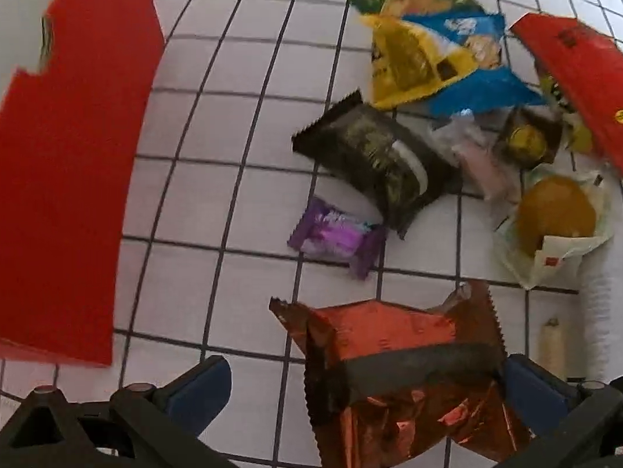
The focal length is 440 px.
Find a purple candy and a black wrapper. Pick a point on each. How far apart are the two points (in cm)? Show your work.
Purple candy: pixel (335, 238), depth ≈ 20.0 cm
Black wrapper: pixel (379, 159), depth ≈ 18.8 cm
Difference across the image ≈ 3.9 cm
Depth difference = 20.0 - 18.8 = 1.2 cm
Total distance = sqrt(difference across the image^2 + depth difference^2) = sqrt(3.9^2 + 1.2^2) = 4.1 cm
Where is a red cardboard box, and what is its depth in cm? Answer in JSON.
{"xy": [54, 171], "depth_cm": 12.7}
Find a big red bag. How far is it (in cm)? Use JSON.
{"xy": [593, 84], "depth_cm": 18.2}
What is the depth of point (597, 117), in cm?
18.1
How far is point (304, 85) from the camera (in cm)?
23.4
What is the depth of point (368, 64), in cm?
24.5
